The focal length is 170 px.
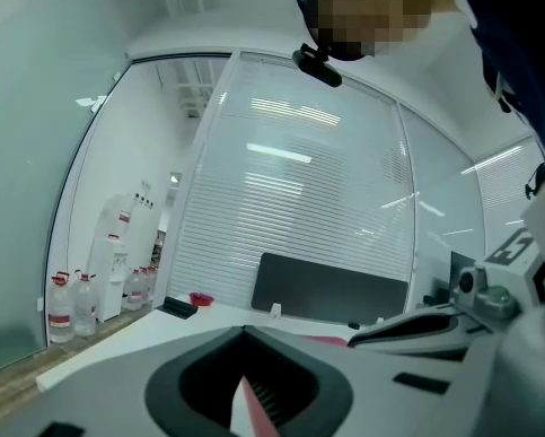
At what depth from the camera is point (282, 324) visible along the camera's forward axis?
0.563 metres

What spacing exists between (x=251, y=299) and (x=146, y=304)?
2.083 meters

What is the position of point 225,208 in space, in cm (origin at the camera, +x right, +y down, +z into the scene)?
(-20.6, -4.8, 73.4)

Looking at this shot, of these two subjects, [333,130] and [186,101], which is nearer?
[333,130]

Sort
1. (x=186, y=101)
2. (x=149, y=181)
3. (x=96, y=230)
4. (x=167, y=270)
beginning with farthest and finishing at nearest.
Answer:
1. (x=186, y=101)
2. (x=149, y=181)
3. (x=96, y=230)
4. (x=167, y=270)

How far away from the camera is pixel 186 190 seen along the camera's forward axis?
0.709 m

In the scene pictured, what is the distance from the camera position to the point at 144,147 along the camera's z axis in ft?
5.902

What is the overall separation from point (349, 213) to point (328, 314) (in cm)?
48.1

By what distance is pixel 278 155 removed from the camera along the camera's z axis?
84.5 centimetres

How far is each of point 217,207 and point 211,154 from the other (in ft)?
0.915

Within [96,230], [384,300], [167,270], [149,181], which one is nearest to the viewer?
[167,270]

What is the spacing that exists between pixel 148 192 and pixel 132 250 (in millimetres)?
861

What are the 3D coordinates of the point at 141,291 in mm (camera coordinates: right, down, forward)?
(-1672, 910, 1649)

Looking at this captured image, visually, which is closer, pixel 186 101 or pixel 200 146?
pixel 200 146

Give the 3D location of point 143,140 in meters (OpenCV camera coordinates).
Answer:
(-1.567, -1.068, 1.743)

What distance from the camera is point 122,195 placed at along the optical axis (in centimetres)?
145.4

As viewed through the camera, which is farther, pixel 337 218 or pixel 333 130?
pixel 333 130

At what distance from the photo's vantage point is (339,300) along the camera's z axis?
686 mm

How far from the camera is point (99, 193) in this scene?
116.8 cm

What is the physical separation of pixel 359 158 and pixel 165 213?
9.490 feet

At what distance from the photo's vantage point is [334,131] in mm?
955

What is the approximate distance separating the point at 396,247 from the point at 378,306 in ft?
1.093

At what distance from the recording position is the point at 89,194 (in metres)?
1.039
